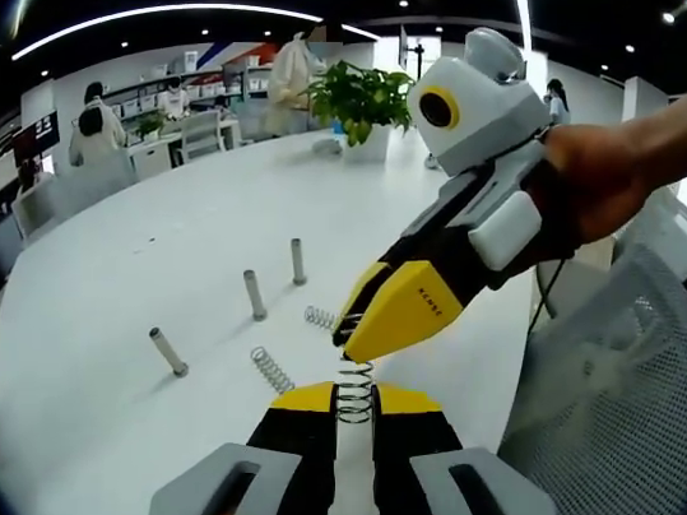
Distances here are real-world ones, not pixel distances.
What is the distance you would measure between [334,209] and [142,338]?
1.271 feet

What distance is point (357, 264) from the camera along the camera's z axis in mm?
357

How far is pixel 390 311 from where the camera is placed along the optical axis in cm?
10.1

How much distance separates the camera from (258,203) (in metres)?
0.54

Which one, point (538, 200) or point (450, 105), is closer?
point (538, 200)

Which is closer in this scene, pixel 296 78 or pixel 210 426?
pixel 210 426

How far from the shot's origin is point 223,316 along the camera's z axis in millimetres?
274

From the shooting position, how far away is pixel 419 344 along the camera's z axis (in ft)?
0.80

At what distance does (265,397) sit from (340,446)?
7.5 centimetres

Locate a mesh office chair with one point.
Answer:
[621, 427]

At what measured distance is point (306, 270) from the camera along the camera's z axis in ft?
1.13

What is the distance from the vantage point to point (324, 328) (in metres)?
0.27

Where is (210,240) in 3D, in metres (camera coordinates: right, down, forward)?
(-0.222, -0.029, 0.413)

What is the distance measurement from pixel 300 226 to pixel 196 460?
0.37m

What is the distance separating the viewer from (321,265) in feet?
1.16

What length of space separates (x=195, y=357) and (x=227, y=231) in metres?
0.26

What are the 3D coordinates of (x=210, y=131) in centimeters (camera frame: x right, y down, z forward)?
(-148.3, -138.2, 249.8)

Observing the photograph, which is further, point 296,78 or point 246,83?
point 246,83
